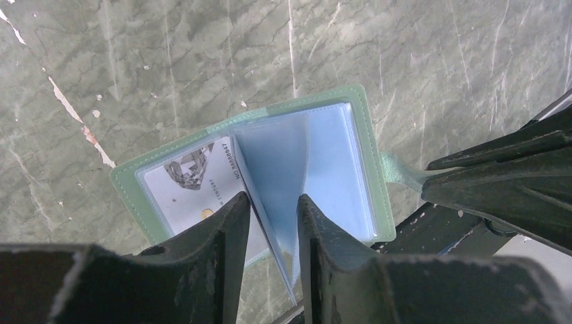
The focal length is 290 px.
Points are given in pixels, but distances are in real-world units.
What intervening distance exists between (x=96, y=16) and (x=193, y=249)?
5.44 inches

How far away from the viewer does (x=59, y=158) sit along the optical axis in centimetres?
15.1

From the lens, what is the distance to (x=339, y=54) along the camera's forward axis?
0.207 m

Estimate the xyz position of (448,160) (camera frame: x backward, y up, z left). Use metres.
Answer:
(-0.132, 0.002, -0.075)

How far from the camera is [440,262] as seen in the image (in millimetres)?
34

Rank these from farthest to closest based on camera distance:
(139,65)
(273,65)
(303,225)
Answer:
(273,65) → (139,65) → (303,225)

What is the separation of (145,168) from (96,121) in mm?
35

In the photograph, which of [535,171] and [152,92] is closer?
[535,171]

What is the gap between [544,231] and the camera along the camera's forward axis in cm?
12.3

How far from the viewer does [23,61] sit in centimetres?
13.7

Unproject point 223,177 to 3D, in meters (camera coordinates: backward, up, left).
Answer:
(-0.186, -0.009, 0.039)

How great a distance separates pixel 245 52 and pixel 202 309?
15.3cm

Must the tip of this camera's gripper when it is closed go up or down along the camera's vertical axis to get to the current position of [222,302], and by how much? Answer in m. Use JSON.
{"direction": "down", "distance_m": 0.022}

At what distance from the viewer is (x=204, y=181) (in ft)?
0.596

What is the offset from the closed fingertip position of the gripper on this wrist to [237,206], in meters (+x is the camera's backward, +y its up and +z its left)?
(0.031, 0.000, 0.013)

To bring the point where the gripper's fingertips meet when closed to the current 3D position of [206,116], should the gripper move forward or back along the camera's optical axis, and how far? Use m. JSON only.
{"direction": "forward", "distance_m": 0.028}

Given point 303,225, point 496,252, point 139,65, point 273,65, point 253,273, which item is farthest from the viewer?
point 496,252

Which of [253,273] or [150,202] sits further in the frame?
[253,273]

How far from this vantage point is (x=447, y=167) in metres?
0.133

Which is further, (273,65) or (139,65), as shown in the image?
(273,65)

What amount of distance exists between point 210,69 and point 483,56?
0.256m

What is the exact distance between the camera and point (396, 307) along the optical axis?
1.21 inches

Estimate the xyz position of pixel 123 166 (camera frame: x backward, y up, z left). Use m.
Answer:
(-0.164, -0.001, 0.092)

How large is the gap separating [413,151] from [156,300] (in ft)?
0.829

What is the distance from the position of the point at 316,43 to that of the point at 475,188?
0.134m

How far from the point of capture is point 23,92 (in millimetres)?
140

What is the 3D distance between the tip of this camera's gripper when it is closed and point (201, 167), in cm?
5.7
